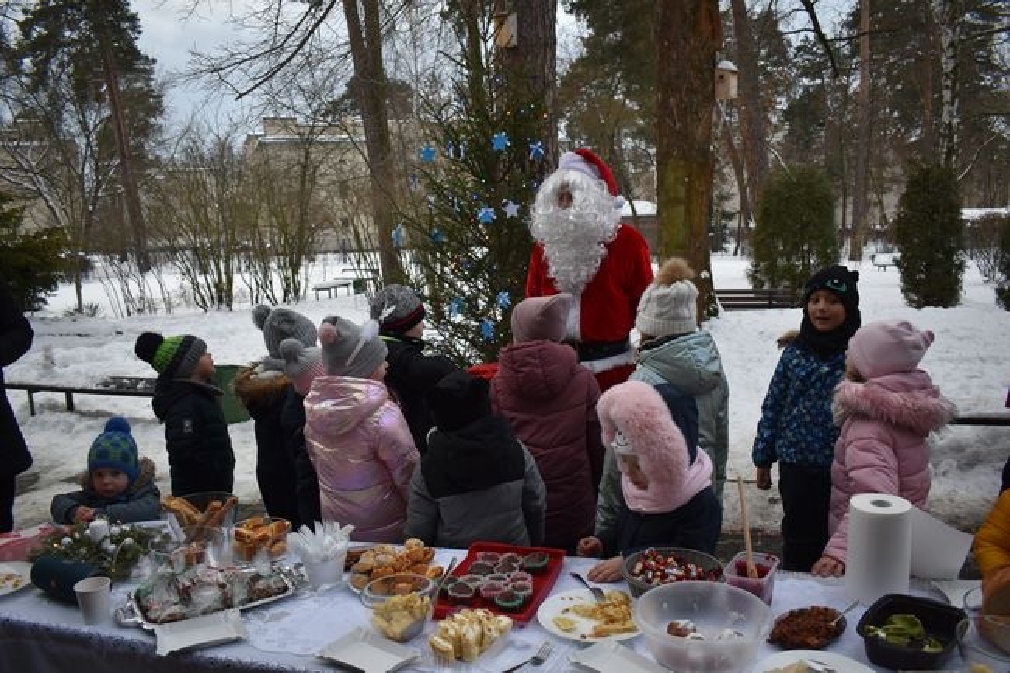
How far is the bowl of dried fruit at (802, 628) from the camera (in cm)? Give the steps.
Edges: (771, 627), (846, 627)
Real size ≈ 18.1 cm
Size in the image = 846 − 771 = 75 px
Focal length ≈ 720 px
Distance from the camera = focal length × real size ÷ size in the image = 720 × 18.1 ÷ 75 = 173.8 cm
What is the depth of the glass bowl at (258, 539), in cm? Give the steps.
Edges: (233, 529), (291, 529)
Real size ≈ 19.5 cm
Size in the image = 291 − 233 = 58 px
Distance from the camera = focal length × real size ÷ size in the image = 720 × 19.5 ÷ 58 = 242.1 cm
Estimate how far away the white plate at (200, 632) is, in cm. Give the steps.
Edges: (155, 642), (243, 622)
Real size ≈ 24.5 cm
Size in the image = √((243 − 155)² + (642 − 622)²) = 90 px
Distance from the camera = focal length × real size ÷ size in the image = 720 × 24.5 ÷ 90 = 196.0 cm
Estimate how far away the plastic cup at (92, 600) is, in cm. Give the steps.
Edges: (92, 576), (92, 624)
Real size ≈ 14.0 cm
Size in the image = 624 − 576 = 48 px
Distance from the camera = focal length × real size ÷ size in the image = 720 × 14.0 ÷ 48 = 210.0 cm
